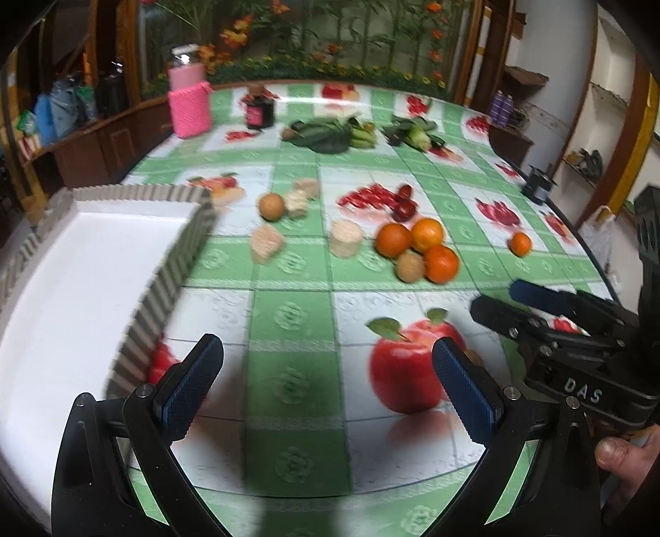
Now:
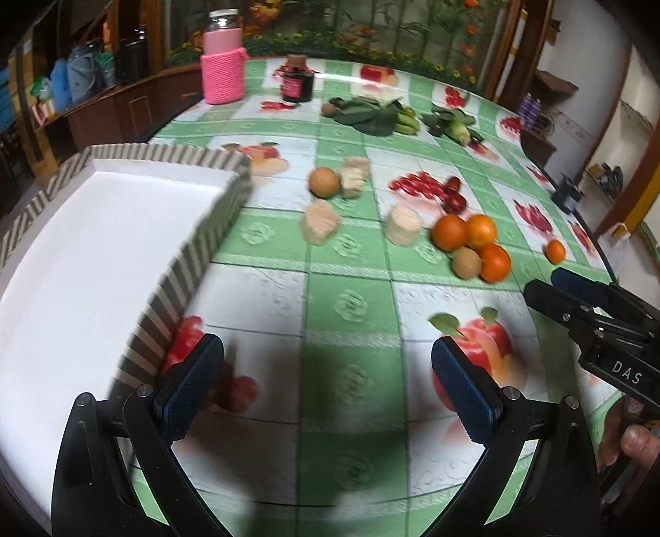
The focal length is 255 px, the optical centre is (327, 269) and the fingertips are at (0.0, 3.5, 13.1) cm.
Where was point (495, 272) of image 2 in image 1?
[441, 273]
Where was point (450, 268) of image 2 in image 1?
[394, 274]
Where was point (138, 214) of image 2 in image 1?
[118, 248]
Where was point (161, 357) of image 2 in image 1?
[146, 365]
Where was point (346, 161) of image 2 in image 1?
[296, 184]
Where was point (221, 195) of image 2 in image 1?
[186, 224]
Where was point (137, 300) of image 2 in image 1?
[121, 315]
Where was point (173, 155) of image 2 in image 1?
[145, 193]
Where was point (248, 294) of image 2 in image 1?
[203, 311]
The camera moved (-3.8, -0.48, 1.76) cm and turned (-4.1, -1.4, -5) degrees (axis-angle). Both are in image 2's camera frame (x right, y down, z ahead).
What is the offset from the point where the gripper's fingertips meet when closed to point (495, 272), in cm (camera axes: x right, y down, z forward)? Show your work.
Same point in image 1: (441, 273)
Lens distortion: too large to triangulate
Depth by eye ~ 17.2 cm
Right of the camera ~ 13.5 cm
Down from the camera ~ 0.2 cm
Offset = (right, down, depth) - fingertips = (13.5, 0.2, 17.2) - (0.0, 3.5, 13.1) = (13.5, -3.3, 4.1) cm
If I closed now, would that point be between the fingertips? no
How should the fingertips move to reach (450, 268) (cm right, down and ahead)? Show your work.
Same point in image 1: (394, 274)
Lens distortion: too large to triangulate
Depth by eye ~ 18.9 cm
Right of the camera ~ 10.0 cm
Down from the camera ~ -0.1 cm
Offset = (right, down, depth) - fingertips = (10.0, -0.1, 18.9) - (0.0, 3.5, 13.1) = (10.0, -3.6, 5.8) cm
If I closed now, would that point be between the fingertips? no
